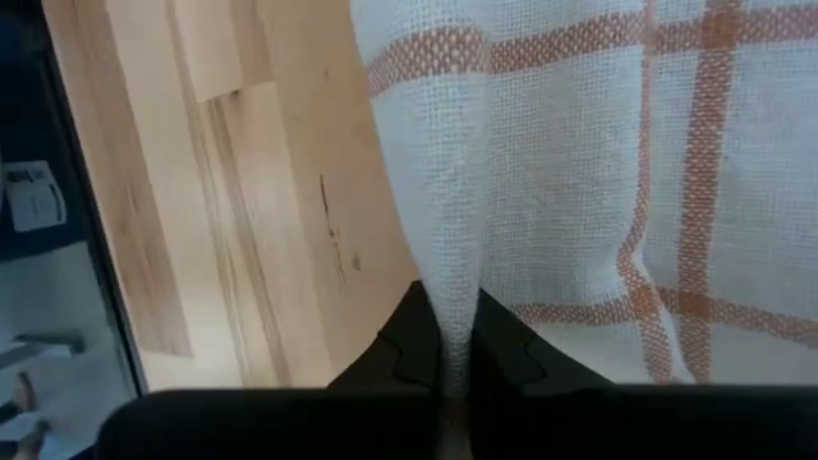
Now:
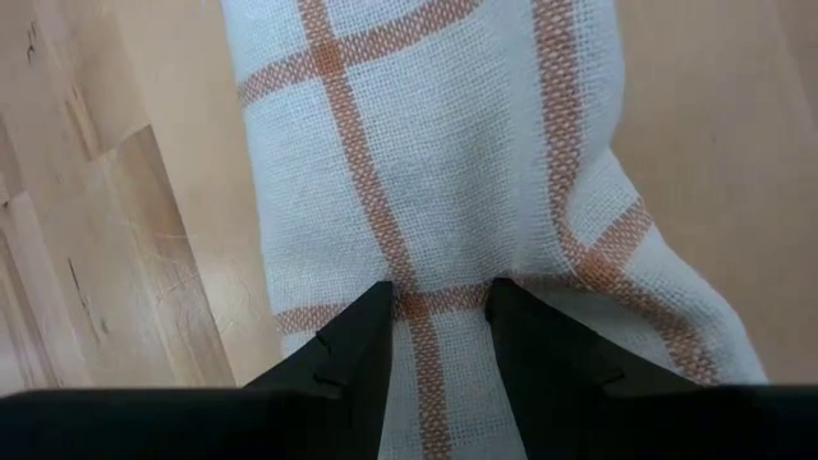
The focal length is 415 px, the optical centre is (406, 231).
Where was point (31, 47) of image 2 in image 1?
out of view
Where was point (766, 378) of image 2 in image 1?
out of view
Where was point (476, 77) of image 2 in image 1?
out of view
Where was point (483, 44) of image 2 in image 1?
out of view
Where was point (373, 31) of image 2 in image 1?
out of view
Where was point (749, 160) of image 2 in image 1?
out of view
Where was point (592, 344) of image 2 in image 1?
on the gripper
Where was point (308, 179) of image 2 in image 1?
out of view
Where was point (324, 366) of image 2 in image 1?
on the gripper
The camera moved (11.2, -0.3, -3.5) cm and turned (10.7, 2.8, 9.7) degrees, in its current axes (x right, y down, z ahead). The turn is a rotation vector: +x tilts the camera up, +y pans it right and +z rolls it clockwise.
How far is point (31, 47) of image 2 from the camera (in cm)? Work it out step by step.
Match in image 1: out of view, so can't triangulate
Estimated depth ≈ 17.4 cm
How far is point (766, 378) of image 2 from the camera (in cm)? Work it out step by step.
Match in image 1: out of view, so can't triangulate
Estimated depth ≈ 9.2 cm
